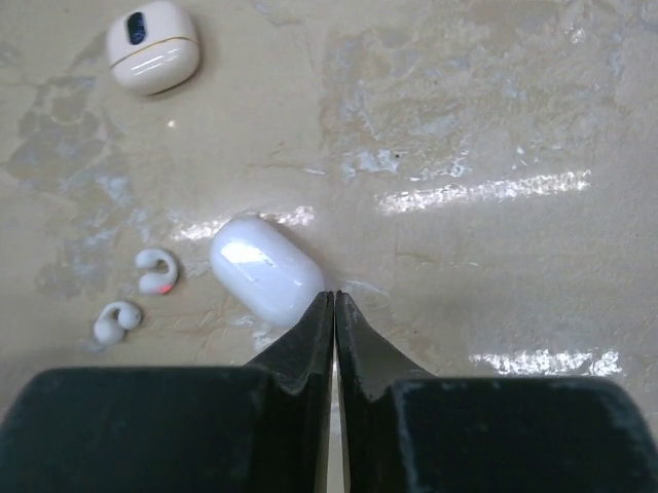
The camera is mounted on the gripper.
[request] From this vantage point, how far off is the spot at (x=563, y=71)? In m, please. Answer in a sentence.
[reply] The camera sees the spot at (x=563, y=71) at a depth of 0.185 meters.
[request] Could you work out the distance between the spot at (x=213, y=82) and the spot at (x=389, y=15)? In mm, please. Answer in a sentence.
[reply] Taking depth into account, the spot at (x=213, y=82) and the spot at (x=389, y=15) are 104 millimeters apart.
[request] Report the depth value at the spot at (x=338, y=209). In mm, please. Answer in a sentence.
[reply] From where the picture was taken, the spot at (x=338, y=209) is about 212 millimeters away.
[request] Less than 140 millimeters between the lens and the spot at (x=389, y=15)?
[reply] No
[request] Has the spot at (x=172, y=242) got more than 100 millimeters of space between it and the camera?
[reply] Yes
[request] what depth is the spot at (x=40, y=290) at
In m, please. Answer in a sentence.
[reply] The distance between the lens and the spot at (x=40, y=290) is 0.265 meters.
